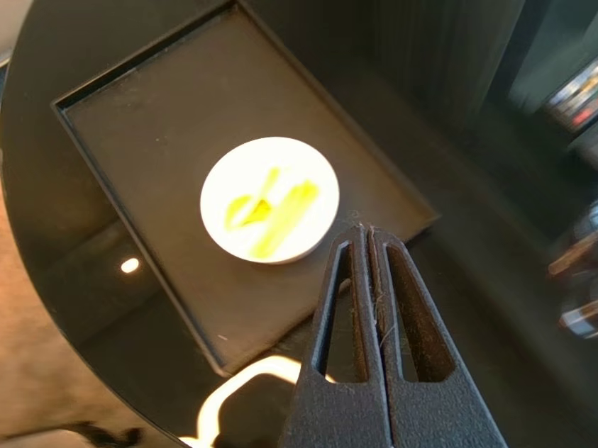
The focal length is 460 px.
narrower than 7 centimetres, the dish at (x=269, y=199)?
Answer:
No.
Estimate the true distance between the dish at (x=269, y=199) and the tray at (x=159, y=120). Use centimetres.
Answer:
16.5 centimetres.
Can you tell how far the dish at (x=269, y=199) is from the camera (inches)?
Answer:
17.9 inches.
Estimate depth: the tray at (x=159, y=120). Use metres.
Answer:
0.499 metres.
